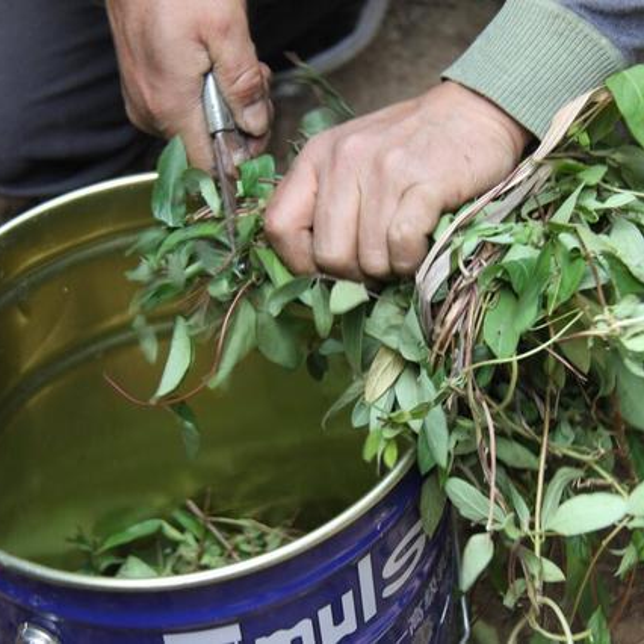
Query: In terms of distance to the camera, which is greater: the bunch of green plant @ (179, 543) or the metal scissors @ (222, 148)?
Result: the bunch of green plant
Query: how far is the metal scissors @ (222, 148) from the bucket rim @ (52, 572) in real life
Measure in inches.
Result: ~10.2 inches
